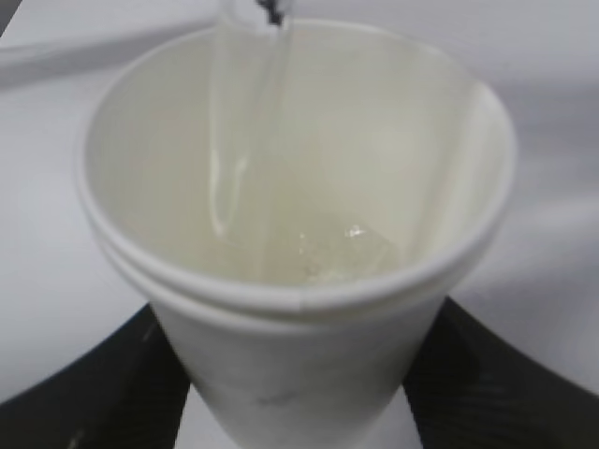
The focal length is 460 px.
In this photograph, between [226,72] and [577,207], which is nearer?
[226,72]

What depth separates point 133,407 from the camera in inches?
2.95

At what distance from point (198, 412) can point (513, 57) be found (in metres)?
0.32

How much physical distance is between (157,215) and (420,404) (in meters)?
0.07

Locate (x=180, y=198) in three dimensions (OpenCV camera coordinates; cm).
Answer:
(-3.1, -0.2, 11.5)

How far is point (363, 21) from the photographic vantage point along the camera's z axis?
1.371ft

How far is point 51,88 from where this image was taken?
1.325 ft

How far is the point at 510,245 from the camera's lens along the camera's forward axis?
8.90 inches

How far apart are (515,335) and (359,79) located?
0.14 metres

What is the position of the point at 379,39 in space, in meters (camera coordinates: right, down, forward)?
(0.016, -0.035, 0.096)

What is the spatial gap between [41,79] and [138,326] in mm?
411

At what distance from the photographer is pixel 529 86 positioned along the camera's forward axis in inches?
12.32

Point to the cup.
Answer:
(299, 310)

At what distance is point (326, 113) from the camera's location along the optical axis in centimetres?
11.5

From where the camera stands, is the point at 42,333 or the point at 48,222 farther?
the point at 48,222

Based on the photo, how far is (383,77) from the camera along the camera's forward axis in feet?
0.33

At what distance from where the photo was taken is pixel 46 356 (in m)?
0.22

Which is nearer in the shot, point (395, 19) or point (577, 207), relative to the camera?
point (577, 207)
